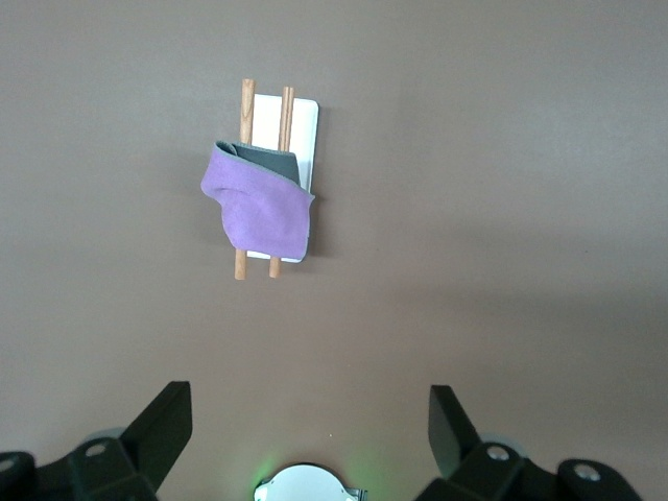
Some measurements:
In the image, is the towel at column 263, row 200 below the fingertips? No
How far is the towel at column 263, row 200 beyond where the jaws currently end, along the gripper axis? About 0.333 m
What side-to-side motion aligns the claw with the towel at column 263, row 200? Left 0.079 m
